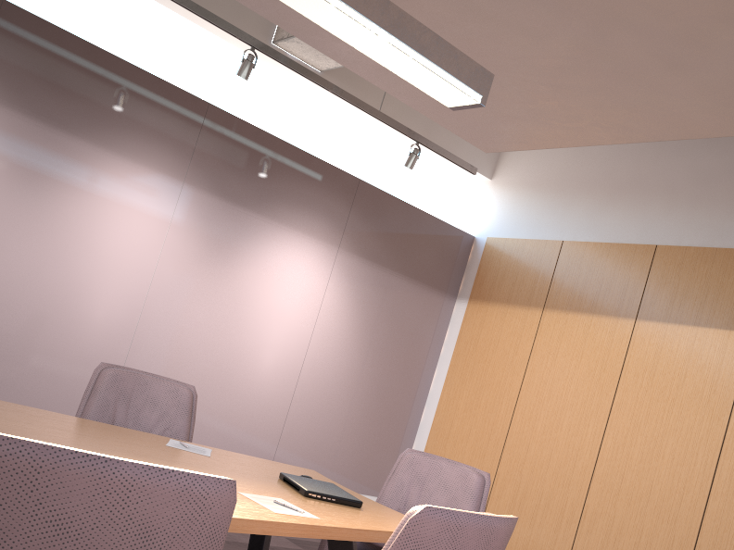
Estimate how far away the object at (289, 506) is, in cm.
256.6
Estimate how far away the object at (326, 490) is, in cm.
307.8
